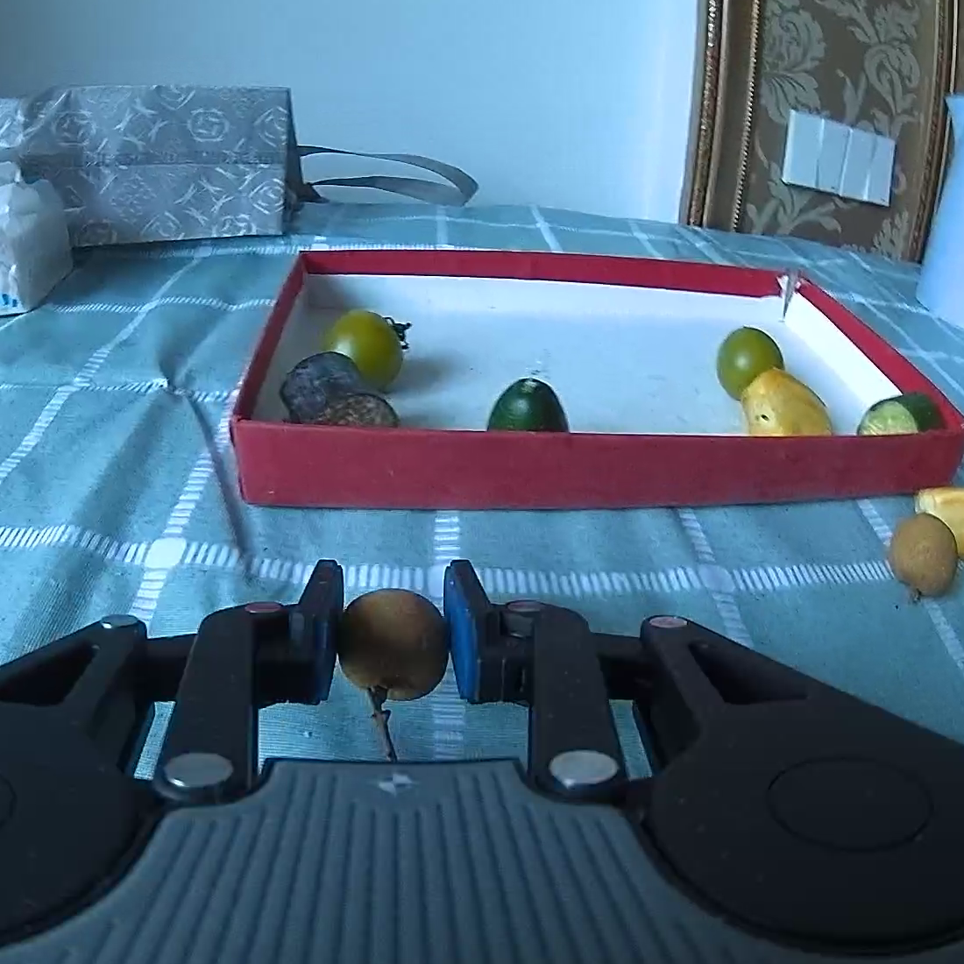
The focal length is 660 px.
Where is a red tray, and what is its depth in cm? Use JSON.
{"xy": [626, 336], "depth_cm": 34.4}
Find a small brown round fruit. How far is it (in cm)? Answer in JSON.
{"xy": [392, 637], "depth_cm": 11.7}
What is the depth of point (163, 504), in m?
0.22
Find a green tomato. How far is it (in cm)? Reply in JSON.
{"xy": [372, 340], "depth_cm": 27.4}
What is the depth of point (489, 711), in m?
0.15
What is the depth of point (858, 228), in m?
0.66
